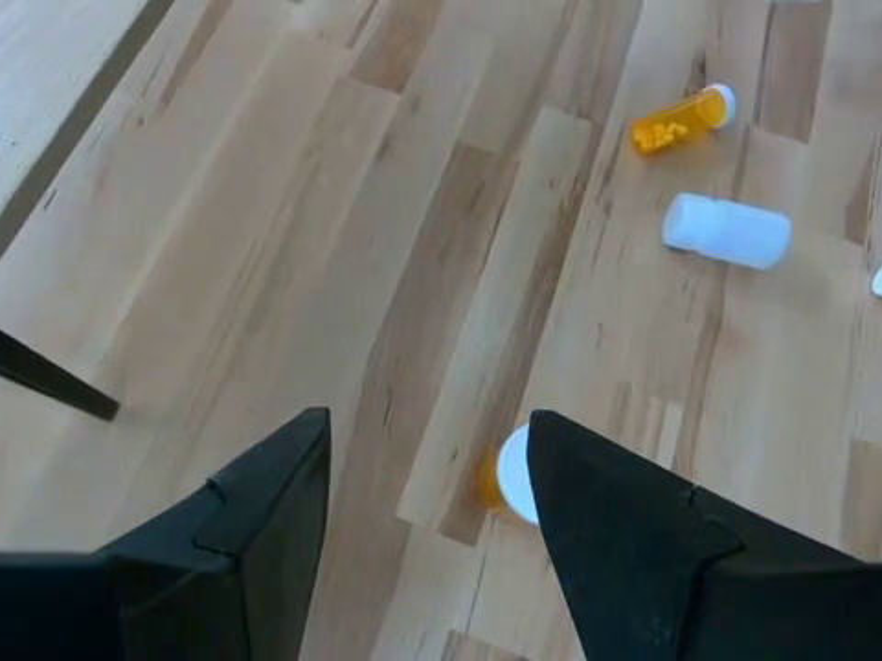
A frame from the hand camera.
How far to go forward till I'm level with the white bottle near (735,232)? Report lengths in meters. Roughly 0.245 m ahead of the tips.
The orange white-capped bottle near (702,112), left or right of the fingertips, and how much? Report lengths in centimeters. About 19.3 cm to the right, I think.
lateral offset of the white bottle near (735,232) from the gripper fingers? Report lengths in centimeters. It's 19.1 cm to the right.
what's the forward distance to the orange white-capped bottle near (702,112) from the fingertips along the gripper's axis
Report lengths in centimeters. It's 31.1 cm.
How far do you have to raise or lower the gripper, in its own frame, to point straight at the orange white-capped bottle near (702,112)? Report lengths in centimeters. You'd move 6.1 cm up.
